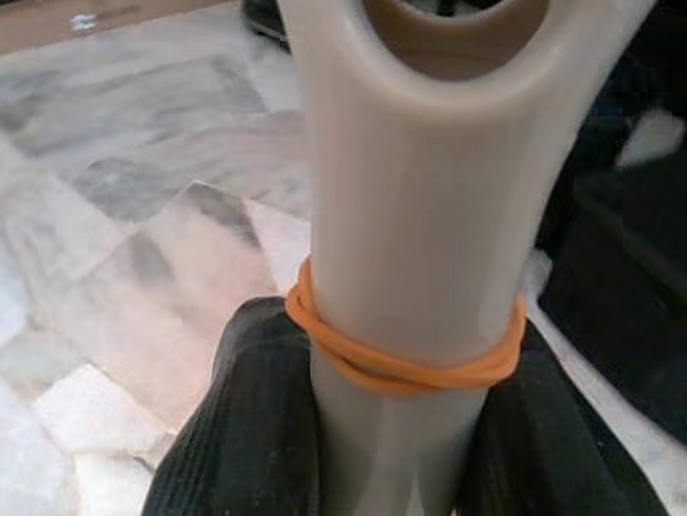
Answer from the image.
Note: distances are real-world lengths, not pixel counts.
The Euclidean distance from the spot at pixel [603, 316] to the spot at pixel [337, 452] measures 36 in.
Between the spot at pixel [257, 262] and the spot at pixel [337, 452], the one closer to the camera is the spot at pixel [337, 452].
The additional distance from the camera to the spot at pixel [72, 314], beyond the spot at pixel [291, 369], is 36 in.
The distance between the camera and the spot at pixel [651, 290] comes out to 33 in.
Along the camera's viewing axis, the spot at pixel [120, 476] is 32 in out.
